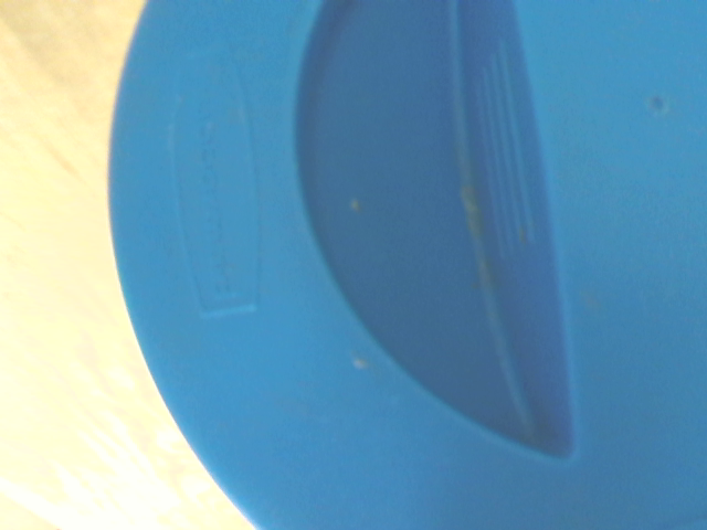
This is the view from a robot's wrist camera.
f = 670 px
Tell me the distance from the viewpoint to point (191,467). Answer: 49.7 cm
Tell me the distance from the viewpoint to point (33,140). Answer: 31.1 cm
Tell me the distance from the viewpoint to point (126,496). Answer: 49.7 cm
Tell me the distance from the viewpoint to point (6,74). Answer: 29.0 cm
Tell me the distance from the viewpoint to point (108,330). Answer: 39.4 cm
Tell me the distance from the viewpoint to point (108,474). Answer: 47.7 cm
